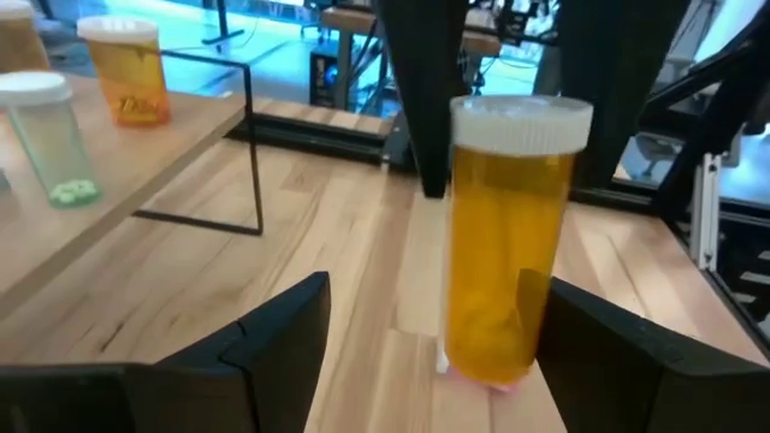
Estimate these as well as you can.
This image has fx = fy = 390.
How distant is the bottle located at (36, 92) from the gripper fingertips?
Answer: about 192 mm
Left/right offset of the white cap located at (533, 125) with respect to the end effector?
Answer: right 14 mm
